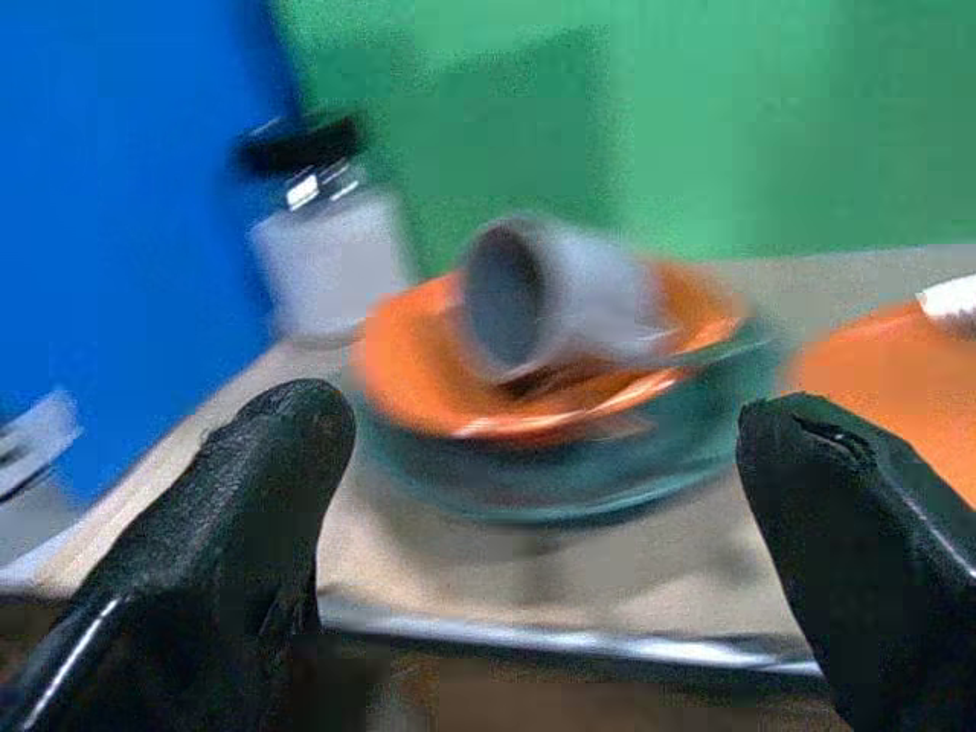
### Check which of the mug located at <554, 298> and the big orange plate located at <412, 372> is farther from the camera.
I'd go with the big orange plate.

